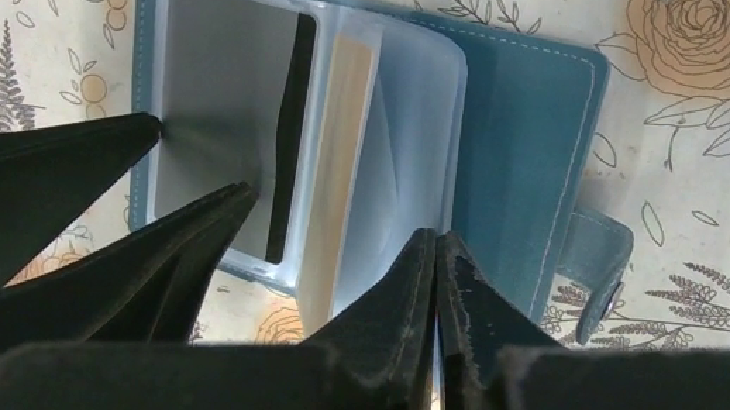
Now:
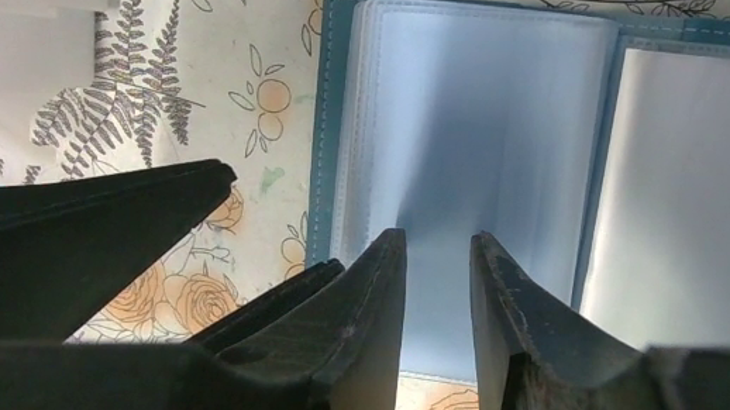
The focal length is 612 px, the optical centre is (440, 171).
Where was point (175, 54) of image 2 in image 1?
[14, 68]
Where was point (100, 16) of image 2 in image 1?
out of view
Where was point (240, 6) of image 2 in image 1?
[54, 17]
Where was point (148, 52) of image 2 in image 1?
out of view
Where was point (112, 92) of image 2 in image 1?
out of view
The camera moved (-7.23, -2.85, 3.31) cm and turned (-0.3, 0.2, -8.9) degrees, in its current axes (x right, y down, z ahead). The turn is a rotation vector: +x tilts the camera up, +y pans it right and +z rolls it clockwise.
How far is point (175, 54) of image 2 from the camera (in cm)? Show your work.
Match in image 1: (14, 68)
Lens distortion: small
With the camera's turn undone = (14, 68) rotated by (0.3, -0.2, 8.9) degrees = (32, -1)
Disparity in x = 32 − 175 = -143 px
Pixels from centre = 32 − 440 = -408 px
Depth = (focal length × move right − pixels from centre × move ahead) / disparity = (612 × (-7.23) − (-408) × 3.31) / (-143) = (-4424.76 − (-1350.48)) / (-143) = -3074.28 / (-143) = 21.5 cm
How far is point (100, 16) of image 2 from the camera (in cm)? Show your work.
Match in image 1: out of view, so can't triangulate
Depth ≈ 21.7 cm
